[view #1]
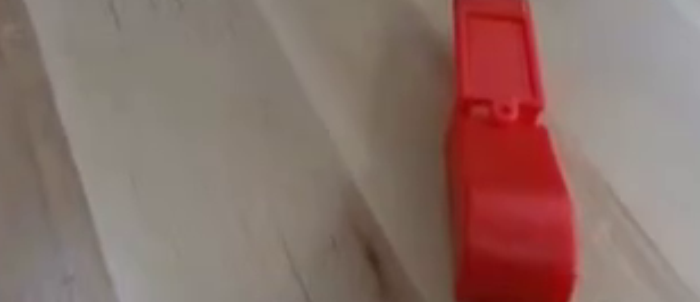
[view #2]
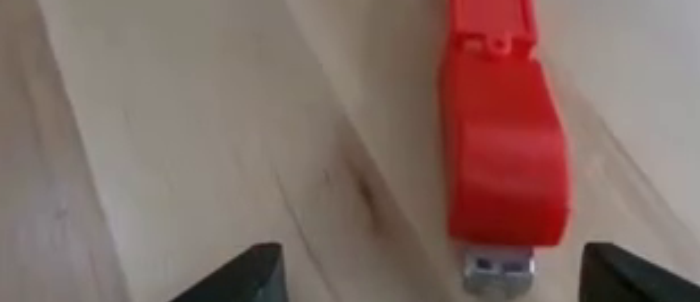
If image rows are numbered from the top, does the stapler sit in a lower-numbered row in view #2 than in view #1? yes
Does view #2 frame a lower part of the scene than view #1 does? yes
